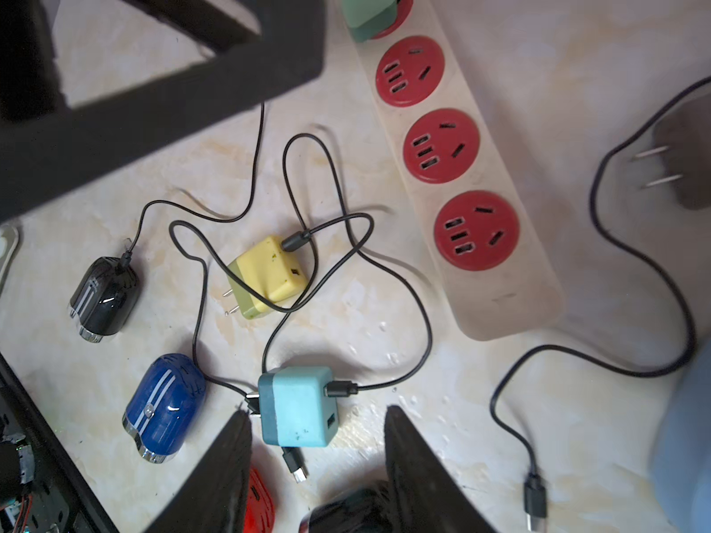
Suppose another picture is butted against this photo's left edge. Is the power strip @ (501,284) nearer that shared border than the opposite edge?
no
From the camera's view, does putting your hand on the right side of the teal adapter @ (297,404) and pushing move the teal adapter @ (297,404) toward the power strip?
no
